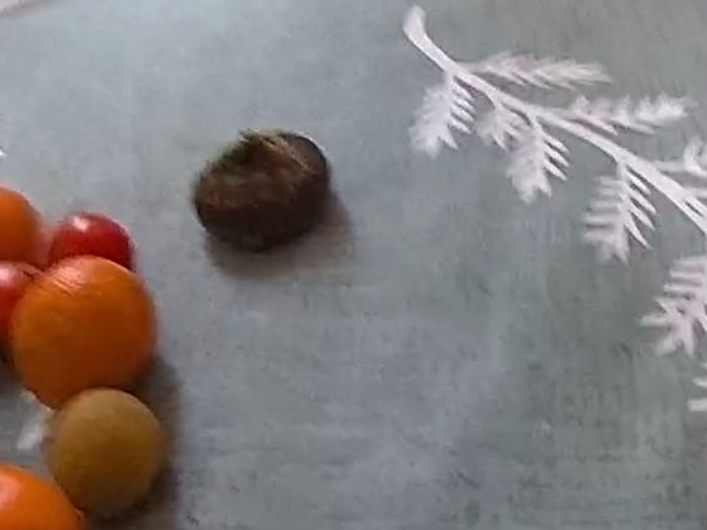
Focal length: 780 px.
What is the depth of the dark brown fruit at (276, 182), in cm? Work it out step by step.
Real size ≈ 4.0 cm
Edge pixels: (214, 234), (318, 148)
Size in the image = sqrt((318 - 214)^2 + (234 - 148)^2) = 135 px
Distance from the camera = focal length * real size / size in the image = 780 * 4.0 / 135 = 23.1 cm
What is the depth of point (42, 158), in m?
0.291
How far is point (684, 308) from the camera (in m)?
0.189
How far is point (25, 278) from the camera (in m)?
0.204
